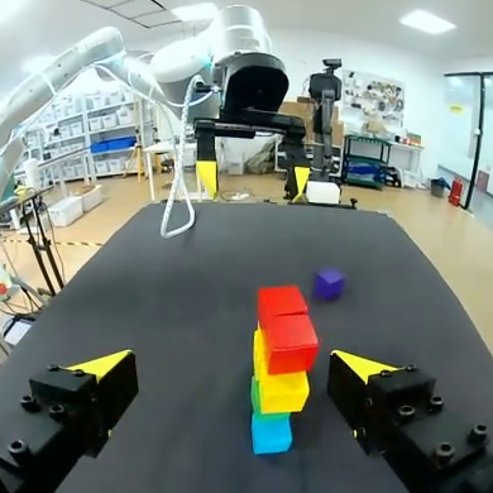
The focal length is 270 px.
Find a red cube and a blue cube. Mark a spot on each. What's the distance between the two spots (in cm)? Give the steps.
Red cube: pixel (291, 340), depth ≈ 16.0 cm
Blue cube: pixel (272, 435), depth ≈ 18.1 cm
Offset in the image plane ≈ 9.1 cm
Depth offset = 18.1 - 16.0 = 2.1 cm
Total distance = sqrt(offset in the image plane^2 + depth offset^2) = sqrt(9.1^2 + 2.1^2) = 9.3 cm
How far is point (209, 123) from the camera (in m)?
0.28
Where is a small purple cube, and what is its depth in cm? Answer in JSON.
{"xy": [328, 279], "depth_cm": 36.2}
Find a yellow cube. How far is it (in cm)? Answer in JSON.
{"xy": [282, 391], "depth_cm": 15.9}
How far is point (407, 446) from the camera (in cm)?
4.4
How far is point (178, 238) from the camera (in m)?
0.53
